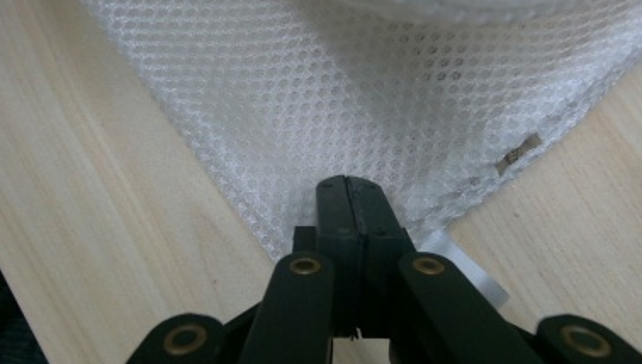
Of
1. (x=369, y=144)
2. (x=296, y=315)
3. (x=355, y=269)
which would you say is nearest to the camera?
(x=296, y=315)

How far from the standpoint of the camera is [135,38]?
0.110 metres

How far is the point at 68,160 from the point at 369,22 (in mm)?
107

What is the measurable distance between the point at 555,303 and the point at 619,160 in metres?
0.047

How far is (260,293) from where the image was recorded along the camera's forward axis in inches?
4.51

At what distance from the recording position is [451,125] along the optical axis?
0.339 ft

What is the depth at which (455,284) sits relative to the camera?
0.061m

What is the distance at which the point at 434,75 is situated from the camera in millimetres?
106

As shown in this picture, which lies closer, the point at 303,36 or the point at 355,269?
the point at 355,269

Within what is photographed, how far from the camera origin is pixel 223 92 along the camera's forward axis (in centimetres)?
10.6

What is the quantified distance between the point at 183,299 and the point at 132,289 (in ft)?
0.055

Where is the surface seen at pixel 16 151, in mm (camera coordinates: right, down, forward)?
(-104, -10, 122)

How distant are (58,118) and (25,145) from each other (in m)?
0.015

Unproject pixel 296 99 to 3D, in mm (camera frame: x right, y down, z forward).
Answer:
(-7, -24, 106)

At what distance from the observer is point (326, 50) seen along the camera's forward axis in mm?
108

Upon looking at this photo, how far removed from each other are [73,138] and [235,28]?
67 mm

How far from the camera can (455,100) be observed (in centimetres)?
10.4

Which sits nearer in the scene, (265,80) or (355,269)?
(355,269)

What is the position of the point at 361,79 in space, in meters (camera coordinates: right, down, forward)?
(0.011, -0.030, 0.107)

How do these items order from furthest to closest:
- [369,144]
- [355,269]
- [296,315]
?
[369,144], [355,269], [296,315]

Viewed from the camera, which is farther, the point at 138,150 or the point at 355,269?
the point at 138,150

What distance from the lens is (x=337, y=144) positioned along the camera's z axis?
0.105m

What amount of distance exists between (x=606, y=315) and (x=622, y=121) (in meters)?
0.058
